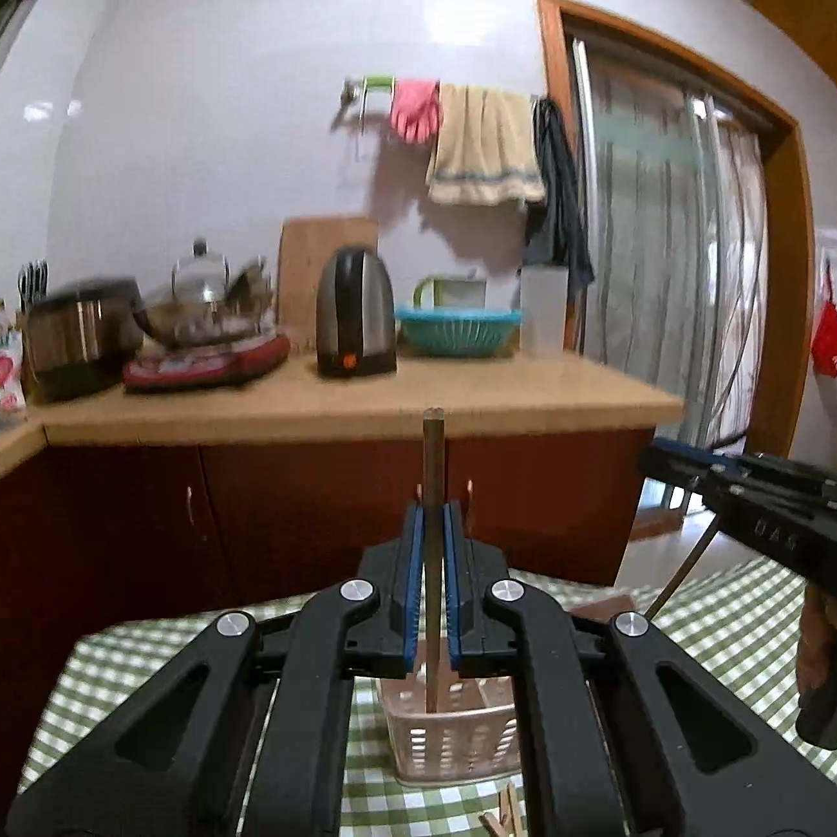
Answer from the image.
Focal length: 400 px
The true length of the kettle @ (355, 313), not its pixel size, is 9 inches.
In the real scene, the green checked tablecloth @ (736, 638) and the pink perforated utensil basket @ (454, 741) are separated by 15 inches, point to point.
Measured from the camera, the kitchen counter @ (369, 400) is 22 inches away.
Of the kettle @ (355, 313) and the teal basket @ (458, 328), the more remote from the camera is the teal basket.
